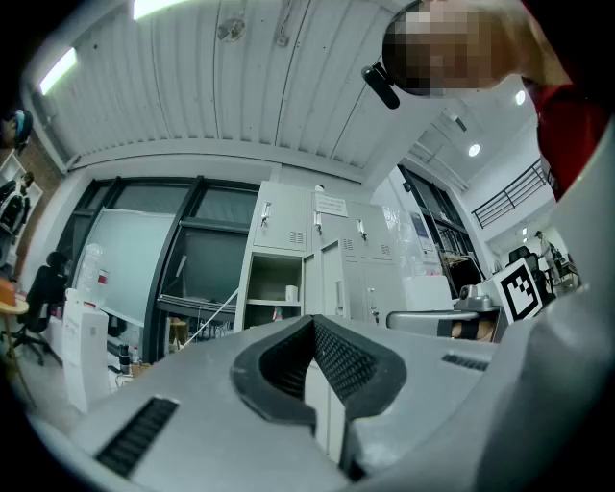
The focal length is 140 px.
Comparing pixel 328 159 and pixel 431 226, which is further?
pixel 431 226

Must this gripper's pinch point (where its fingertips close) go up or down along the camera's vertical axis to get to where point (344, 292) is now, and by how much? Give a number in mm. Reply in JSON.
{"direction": "down", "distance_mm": 96}

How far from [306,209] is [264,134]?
4.588 ft

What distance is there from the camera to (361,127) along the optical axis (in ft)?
4.48

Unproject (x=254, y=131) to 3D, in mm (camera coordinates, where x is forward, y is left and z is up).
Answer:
(1420, 656, 1373)

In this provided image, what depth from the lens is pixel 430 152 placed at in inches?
126.44

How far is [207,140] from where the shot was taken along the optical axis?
138.7 cm

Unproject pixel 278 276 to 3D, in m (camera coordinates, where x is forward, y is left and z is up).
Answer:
(1.044, 0.226, -0.230)

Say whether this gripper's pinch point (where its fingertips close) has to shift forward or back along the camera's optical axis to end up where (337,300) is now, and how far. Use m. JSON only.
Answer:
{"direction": "forward", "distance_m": 0.352}

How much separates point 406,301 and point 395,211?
79.2cm

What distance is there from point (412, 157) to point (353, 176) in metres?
3.49

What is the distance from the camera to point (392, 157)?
1.45 metres

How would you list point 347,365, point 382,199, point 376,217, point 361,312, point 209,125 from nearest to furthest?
point 347,365, point 361,312, point 376,217, point 209,125, point 382,199

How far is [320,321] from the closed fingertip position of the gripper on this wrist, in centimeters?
0.8

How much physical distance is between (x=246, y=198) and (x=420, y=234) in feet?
8.27

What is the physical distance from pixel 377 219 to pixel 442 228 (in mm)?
3302

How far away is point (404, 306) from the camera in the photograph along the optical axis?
749mm

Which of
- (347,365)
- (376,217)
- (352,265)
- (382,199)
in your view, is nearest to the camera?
(347,365)

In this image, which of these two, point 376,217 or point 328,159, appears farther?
point 328,159

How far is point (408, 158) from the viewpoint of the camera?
336.4 cm

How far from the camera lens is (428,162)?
3.56 meters

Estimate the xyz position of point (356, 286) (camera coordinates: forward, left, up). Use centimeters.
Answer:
(72.0, -25.1, -21.8)

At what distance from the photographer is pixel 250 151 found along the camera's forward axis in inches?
60.14

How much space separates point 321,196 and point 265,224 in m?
0.42

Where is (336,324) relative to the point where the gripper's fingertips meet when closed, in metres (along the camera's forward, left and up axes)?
(-0.013, -0.012, -0.004)

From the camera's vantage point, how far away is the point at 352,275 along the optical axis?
2.440 feet

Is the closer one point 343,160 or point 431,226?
point 343,160
